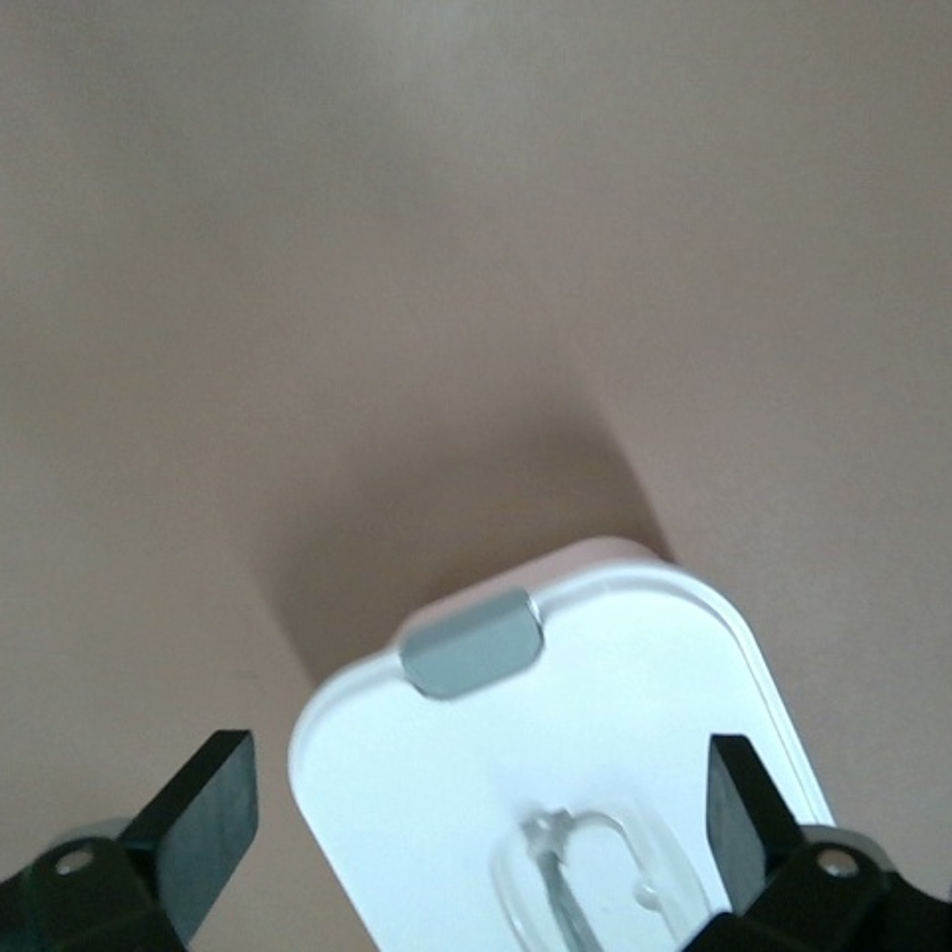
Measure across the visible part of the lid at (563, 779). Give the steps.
Physical size: about 23.2 cm
Edge pixels: (342, 881), (773, 683)
Size in the image = sqrt((773 - 342)^2 + (881 - 683)^2) = 474 px
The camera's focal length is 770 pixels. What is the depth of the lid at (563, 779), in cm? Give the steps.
Distance from the camera = focal length * physical size / size in the image = 770 * 23.2 / 474 = 37.7 cm
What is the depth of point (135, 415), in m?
0.489
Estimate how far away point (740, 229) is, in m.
0.457
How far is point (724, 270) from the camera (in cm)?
46.2
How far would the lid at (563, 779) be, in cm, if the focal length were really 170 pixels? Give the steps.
Distance from the camera = focal length * physical size / size in the image = 170 * 23.2 / 474 = 8.3 cm
